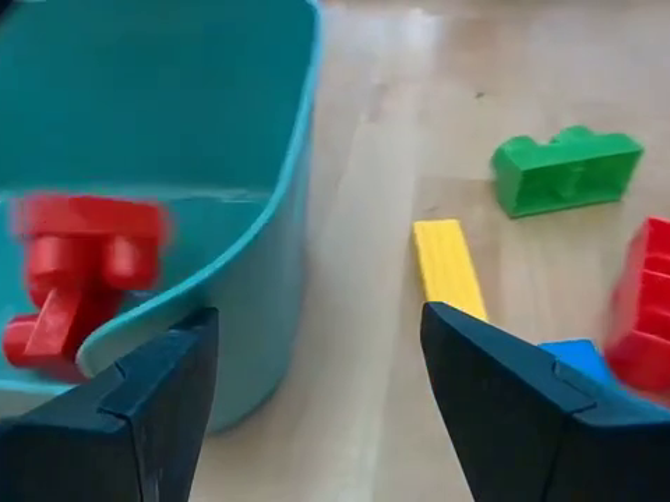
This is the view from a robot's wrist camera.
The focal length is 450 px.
[request] Depth reading at the teal bin? Give it in m.
[reply] 0.251 m
[request] Does the green block @ <568, 173> measure wider than 0.03 m across? Return a boolean.
[reply] true
[request] Tell me how far it is between the teal bin @ <127, 98> and the yellow block @ <444, 257>. Give it in m.
[reply] 0.190 m
